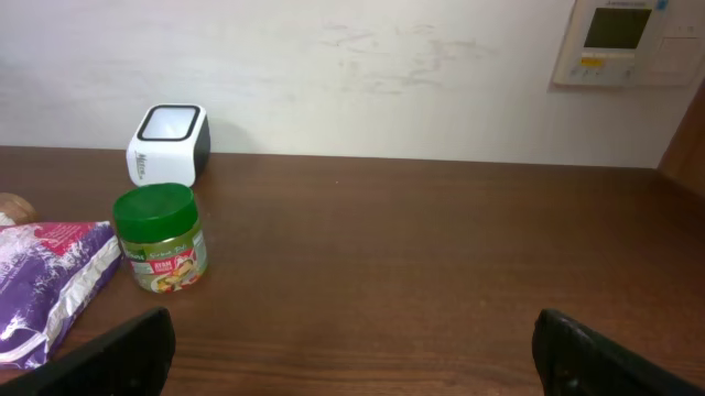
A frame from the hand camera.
[INFO] the spot at (700,146) depth (from camera): 22.7 inches
[INFO] distance camera to the spot at (451,79): 22.4 inches
[INFO] the spot at (54,342) distance to camera: 10.6 inches
[INFO] the spot at (704,102) z distance from camera: 22.5 inches
[INFO] the spot at (571,178) z distance from camera: 23.5 inches
[INFO] sensor-to-spot at (527,210) distance: 19.6 inches
[INFO] Euclidean distance the spot at (571,178) to the spot at (700,146): 8.0 inches
